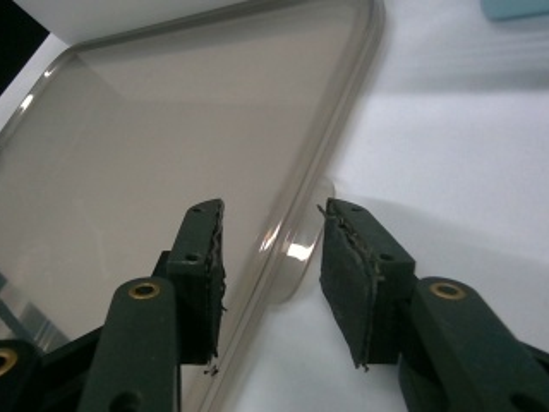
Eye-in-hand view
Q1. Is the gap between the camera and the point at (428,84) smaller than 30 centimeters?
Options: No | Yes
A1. Yes

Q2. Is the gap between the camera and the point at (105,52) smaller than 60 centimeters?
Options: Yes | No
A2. Yes

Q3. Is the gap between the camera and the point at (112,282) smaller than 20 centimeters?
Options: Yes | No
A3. Yes

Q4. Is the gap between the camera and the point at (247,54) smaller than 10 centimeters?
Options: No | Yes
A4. No

